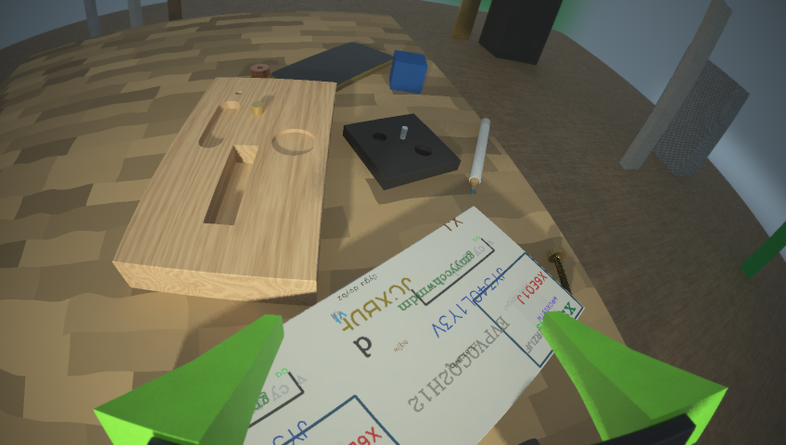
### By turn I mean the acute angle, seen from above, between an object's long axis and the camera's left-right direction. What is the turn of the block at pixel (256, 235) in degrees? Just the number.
86

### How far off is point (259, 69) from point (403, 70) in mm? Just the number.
160

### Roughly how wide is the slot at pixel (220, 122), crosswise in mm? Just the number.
20

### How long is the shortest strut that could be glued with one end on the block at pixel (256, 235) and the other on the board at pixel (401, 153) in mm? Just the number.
10

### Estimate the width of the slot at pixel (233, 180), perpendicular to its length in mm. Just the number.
20

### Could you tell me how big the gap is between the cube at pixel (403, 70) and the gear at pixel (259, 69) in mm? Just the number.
139

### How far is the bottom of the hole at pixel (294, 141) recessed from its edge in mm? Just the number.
3

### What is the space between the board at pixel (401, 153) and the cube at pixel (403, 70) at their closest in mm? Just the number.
66

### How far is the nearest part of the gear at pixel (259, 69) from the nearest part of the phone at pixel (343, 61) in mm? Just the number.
5

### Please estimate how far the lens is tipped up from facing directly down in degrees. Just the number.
42

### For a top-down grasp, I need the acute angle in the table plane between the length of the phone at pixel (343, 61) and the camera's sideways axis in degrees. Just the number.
58

